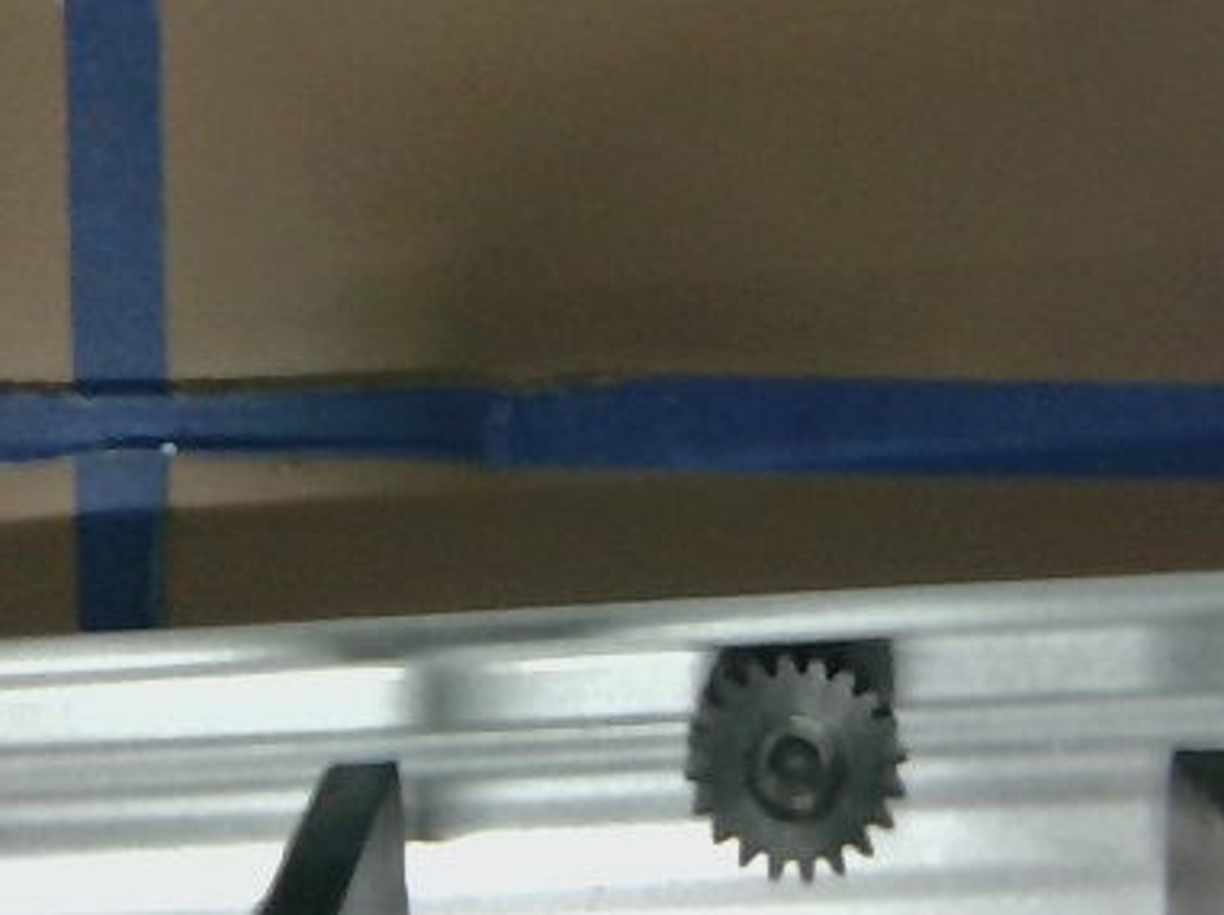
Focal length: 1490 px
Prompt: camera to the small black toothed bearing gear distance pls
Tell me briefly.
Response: Approximately 14.8 cm.

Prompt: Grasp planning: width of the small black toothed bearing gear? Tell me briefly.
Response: Roughly 2.0 cm.

